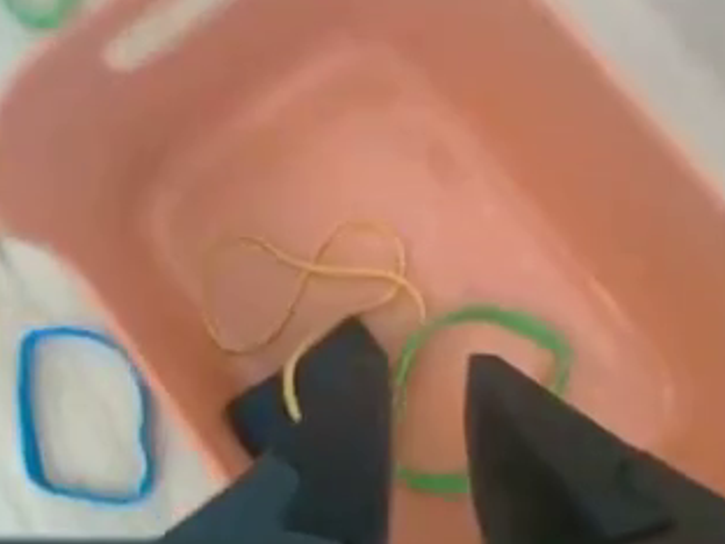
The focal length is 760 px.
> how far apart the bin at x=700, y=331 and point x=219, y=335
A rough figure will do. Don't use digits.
six inches
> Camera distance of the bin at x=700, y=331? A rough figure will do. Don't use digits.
nine inches
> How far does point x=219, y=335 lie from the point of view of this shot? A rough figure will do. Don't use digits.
ten inches
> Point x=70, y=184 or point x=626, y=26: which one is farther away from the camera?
point x=626, y=26
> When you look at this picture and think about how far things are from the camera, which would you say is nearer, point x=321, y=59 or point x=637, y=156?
point x=637, y=156
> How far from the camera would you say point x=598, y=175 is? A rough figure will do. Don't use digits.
nine inches
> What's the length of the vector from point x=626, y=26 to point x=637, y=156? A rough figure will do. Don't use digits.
four inches
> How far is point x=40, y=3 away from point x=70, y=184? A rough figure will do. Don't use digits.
four inches
